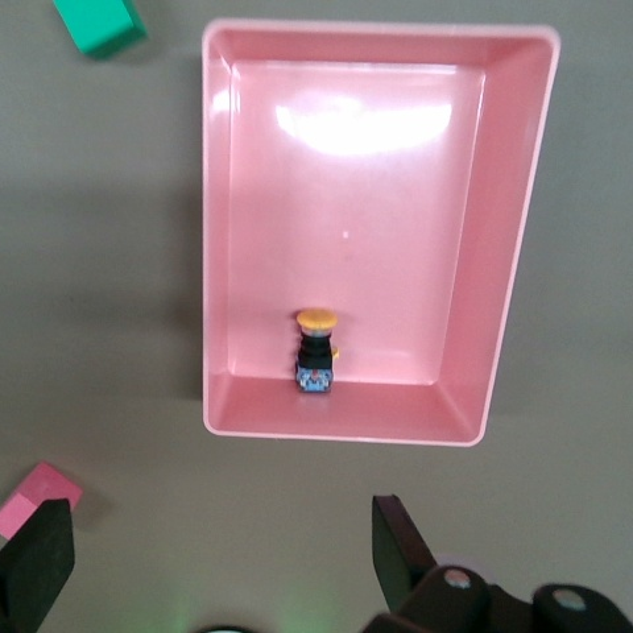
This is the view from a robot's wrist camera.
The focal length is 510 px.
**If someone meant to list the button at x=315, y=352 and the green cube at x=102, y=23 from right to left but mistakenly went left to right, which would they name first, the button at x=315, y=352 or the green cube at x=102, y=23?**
the green cube

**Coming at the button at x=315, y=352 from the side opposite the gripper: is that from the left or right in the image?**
right

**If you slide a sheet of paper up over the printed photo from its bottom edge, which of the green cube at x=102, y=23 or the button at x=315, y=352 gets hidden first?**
the button

